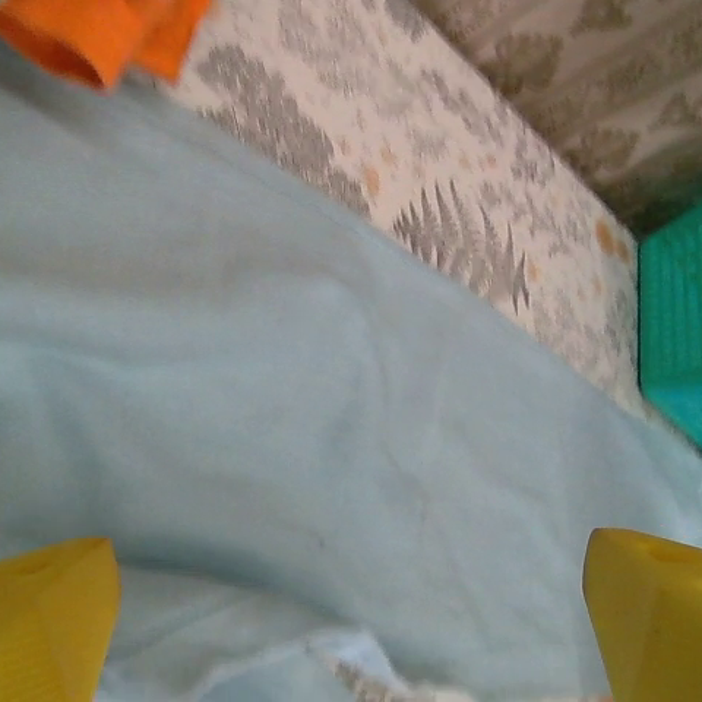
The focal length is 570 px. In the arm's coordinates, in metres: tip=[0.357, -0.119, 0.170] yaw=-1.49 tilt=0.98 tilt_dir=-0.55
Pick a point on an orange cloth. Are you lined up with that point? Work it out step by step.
Orange cloth: pixel (84, 32)
Going straight down, the gripper lands at: (65, 541)
Error right in the picture ≈ -0.032 m, ignoring height (the point only appears right of the landing spot because of the viewpoint)
Error up in the picture ≈ 0.157 m
Picture right, in the arm's axes = (cos(yaw), sin(yaw)) = (cos(-1.49), sin(-1.49)) = (0.081, -0.997)
Picture up, in the arm's axes = (-sin(yaw), cos(yaw)) = (0.997, 0.081)
Move = error right * picture right + error up * picture up = -0.032 * (0.081, -0.997) + 0.157 * (0.997, 0.081) = (0.154, 0.045) m
New position = tip + move = (0.357, -0.119) + (0.154, 0.045) = (0.511, -0.074) m
Distance to move = sqrt(0.154^2 + 0.045^2) = 0.160 m
Lined up (within 0.02 m)? 0.160 >= 0.02, so no
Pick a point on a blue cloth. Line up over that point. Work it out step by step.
Blue cloth: pixel (230, 366)
Going straight down, the gripper lands at: (65, 541)
Error right in the picture ≈ 0.063 m
Error up in the picture ≈ 0.076 m
Picture right, in the arm's axes = (cos(yaw), sin(yaw)) = (cos(-1.49), sin(-1.49)) = (0.081, -0.997)
Picture up, in the arm's axes = (-sin(yaw), cos(yaw)) = (0.997, 0.081)
Move = error right * picture right + error up * picture up = 0.063 * (0.081, -0.997) + 0.076 * (0.997, 0.081) = (0.081, -0.057) m
New position = tip + move = (0.357, -0.119) + (0.081, -0.057) = (0.438, -0.176) m
Distance to move = sqrt(0.081^2 + (-0.057)^2) = 0.099 m
Lined up to begin with (within 0.02 m)? 0.099 >= 0.02, so no
